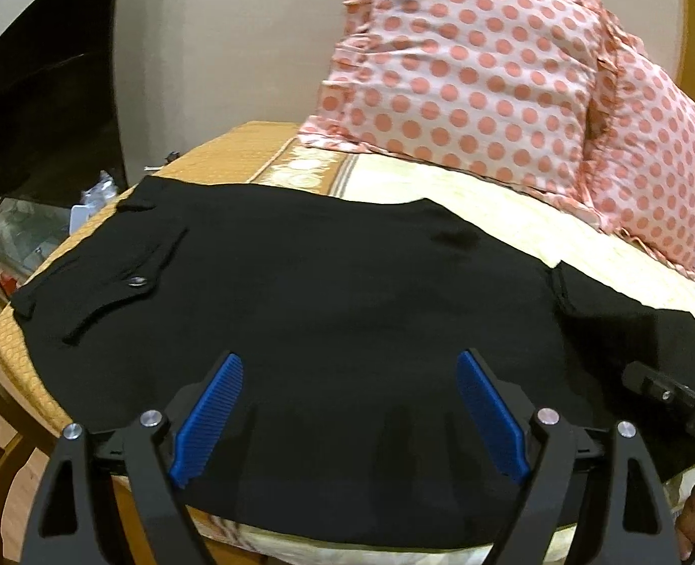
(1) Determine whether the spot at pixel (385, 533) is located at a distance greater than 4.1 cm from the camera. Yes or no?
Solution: yes
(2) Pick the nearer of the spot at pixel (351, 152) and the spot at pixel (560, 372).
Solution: spot at pixel (560, 372)
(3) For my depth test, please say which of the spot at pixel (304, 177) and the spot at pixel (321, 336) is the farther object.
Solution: spot at pixel (304, 177)
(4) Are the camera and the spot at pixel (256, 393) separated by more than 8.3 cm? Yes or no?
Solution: yes
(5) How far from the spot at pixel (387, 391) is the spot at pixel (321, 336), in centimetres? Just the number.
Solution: 4.8
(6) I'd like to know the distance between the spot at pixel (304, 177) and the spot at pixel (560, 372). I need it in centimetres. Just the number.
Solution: 33.1
